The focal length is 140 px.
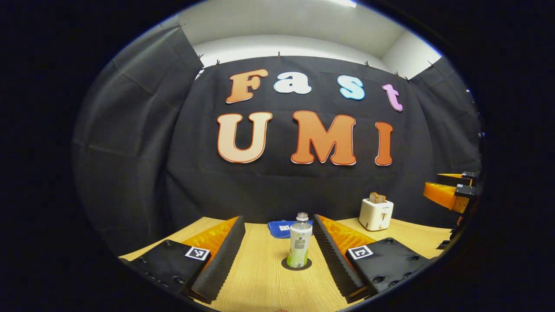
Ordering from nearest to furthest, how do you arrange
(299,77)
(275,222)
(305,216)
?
(305,216) → (275,222) → (299,77)

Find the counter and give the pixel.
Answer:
(260,281)

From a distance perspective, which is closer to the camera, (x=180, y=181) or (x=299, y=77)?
(x=180, y=181)

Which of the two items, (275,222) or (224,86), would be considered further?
(224,86)

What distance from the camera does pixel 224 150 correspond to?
2.265 feet

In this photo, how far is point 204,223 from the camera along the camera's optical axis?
575 mm

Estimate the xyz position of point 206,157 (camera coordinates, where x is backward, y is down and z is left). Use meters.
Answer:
(-0.691, -0.007, 0.391)

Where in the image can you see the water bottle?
(298, 246)

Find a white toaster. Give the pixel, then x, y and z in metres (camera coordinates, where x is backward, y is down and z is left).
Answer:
(375, 213), at (-0.481, 0.298, -0.463)

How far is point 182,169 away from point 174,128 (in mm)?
309

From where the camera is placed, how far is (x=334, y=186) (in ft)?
2.18

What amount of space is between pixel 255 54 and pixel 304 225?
4.828ft

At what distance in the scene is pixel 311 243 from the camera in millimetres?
416

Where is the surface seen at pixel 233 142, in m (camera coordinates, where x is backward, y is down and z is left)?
(-0.696, -0.092, 0.227)

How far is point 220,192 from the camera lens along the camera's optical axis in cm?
66.8

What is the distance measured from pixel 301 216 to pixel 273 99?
2.350 ft

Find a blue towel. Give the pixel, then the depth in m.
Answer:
(277, 227), 0.601 m

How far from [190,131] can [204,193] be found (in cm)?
42.5

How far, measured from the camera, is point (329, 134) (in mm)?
669

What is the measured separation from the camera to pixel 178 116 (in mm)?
724

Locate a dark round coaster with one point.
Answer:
[308, 265]

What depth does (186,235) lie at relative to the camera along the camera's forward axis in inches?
15.59
